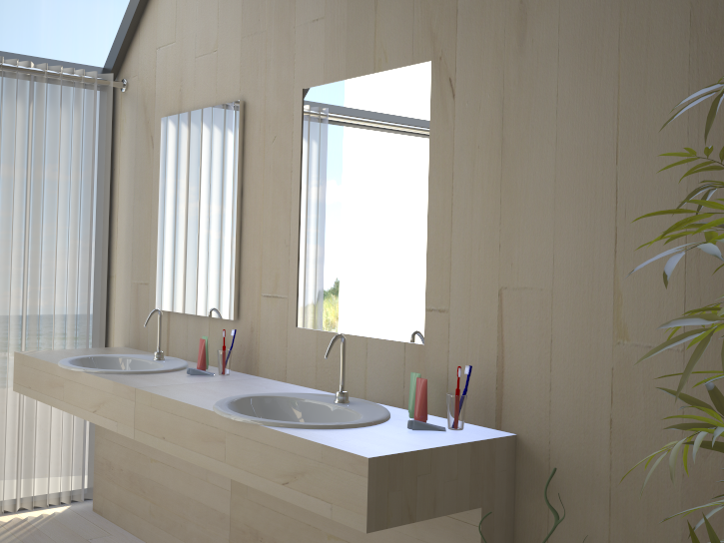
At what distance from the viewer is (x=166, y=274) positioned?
153 inches

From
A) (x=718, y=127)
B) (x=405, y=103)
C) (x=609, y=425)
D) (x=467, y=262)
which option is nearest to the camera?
(x=718, y=127)

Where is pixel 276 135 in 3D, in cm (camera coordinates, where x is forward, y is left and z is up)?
(330, 32, 51)

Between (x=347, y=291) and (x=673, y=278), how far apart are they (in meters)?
1.18

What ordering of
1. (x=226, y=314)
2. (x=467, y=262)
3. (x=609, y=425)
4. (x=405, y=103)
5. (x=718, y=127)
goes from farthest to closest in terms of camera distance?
(x=226, y=314)
(x=405, y=103)
(x=467, y=262)
(x=609, y=425)
(x=718, y=127)

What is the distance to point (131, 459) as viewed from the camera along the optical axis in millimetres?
3878

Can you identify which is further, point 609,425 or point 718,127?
point 609,425

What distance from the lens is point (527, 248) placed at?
240 cm

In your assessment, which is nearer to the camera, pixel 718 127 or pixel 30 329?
pixel 718 127

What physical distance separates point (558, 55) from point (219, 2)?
1.79m

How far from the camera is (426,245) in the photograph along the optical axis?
106 inches

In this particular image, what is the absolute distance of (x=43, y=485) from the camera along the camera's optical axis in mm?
4090

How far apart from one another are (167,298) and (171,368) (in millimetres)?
541

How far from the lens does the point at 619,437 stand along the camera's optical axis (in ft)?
7.18

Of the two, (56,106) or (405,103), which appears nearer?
(405,103)

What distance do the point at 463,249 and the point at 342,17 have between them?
0.99m

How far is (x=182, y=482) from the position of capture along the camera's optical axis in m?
3.53

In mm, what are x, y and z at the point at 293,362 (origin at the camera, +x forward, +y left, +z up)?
(3202, 250, -330)

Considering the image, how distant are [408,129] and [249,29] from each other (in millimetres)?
1042

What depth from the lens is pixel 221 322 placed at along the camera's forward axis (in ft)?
11.7

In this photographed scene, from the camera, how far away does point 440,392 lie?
8.67 feet

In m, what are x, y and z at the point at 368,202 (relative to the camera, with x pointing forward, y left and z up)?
(2.90, -0.02, 0.23)

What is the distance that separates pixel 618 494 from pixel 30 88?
3.12m
